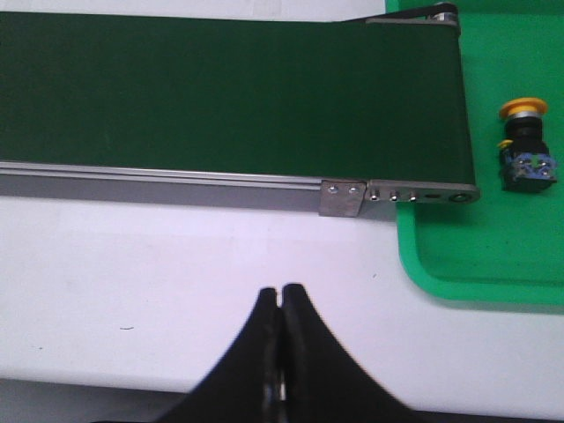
How far are the gripper fingertips from the green tray at 494,248? No need to be exact.
=> About 297 millimeters from the green tray at 494,248.
